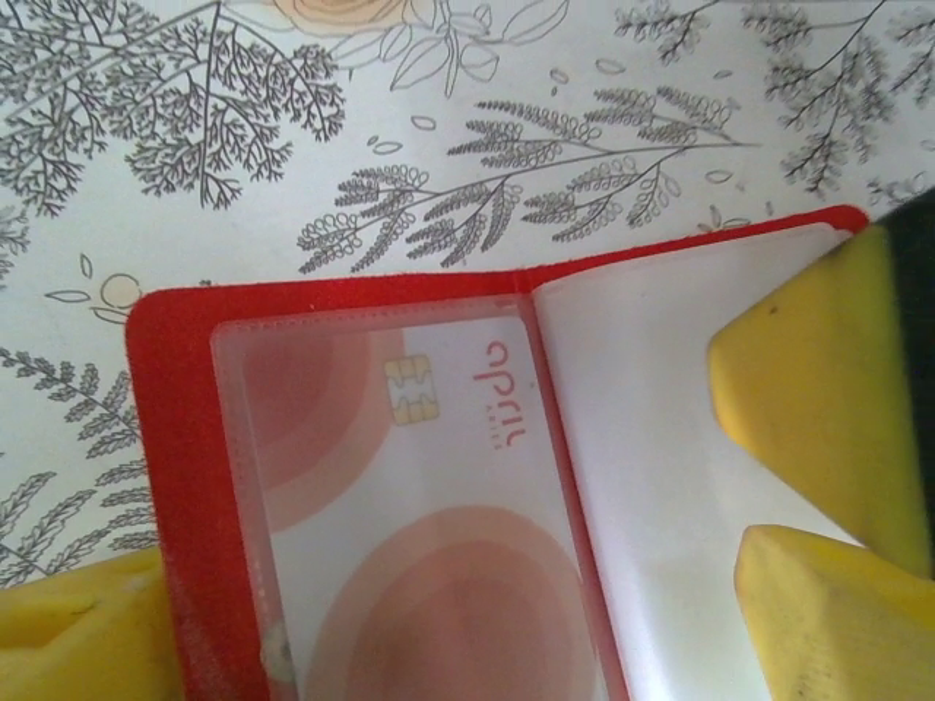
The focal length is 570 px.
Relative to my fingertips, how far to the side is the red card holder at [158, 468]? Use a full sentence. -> I need to move sideways to line up with the red card holder at [158, 468], and the move is 4.6 cm left.
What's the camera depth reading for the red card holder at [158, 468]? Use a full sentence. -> The distance between the camera and the red card holder at [158, 468] comes out to 7.9 cm.
